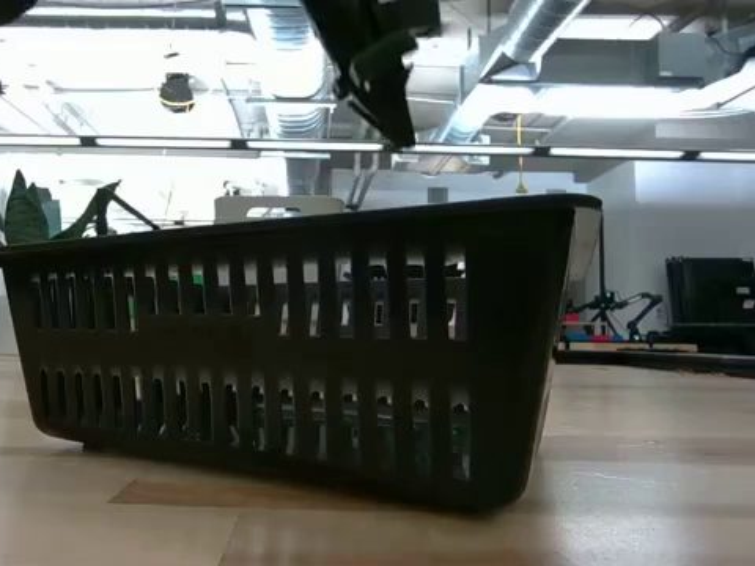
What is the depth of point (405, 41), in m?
0.409
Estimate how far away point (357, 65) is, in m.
0.414
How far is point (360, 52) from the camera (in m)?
0.413
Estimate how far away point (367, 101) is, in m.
0.475
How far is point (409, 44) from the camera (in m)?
0.410
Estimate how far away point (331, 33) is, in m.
0.473
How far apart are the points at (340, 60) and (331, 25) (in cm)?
3.1
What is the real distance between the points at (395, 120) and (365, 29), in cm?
8.5
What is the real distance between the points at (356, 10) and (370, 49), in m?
0.078
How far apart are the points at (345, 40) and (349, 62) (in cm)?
6.8
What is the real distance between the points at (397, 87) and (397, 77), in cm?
1.7
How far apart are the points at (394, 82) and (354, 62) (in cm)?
7.1
